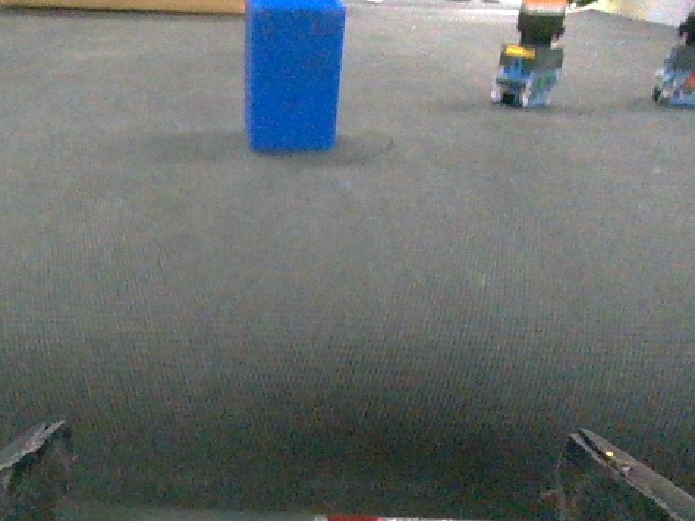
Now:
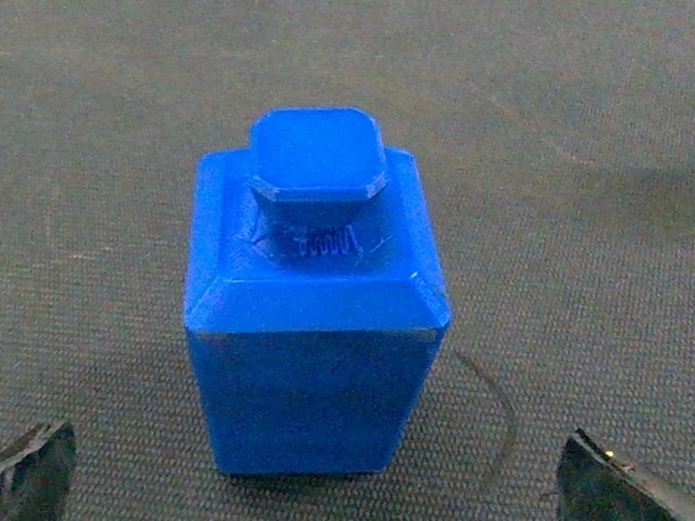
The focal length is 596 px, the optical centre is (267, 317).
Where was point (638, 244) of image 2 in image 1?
[466, 106]
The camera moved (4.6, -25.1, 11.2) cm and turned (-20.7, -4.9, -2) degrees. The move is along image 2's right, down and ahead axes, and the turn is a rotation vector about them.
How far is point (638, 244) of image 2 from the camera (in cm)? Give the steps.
Match in image 1: (466, 106)
Lens distortion: small
Without the rotation = (466, 106) rotated by (20.7, 4.9, 2) degrees = (595, -192)
Shift in y = -192 - 244 = -436 px
Pixels from centre = -192 - 317 = -509 px
Depth = (focal length * move down - pixels from centre * move ahead) / shift = (596 * (-25.1) - (-509) * 11.2) / (-436) = (-14959.6 - (-5700.8)) / (-436) = -9258.8 / (-436) = 21.2 cm
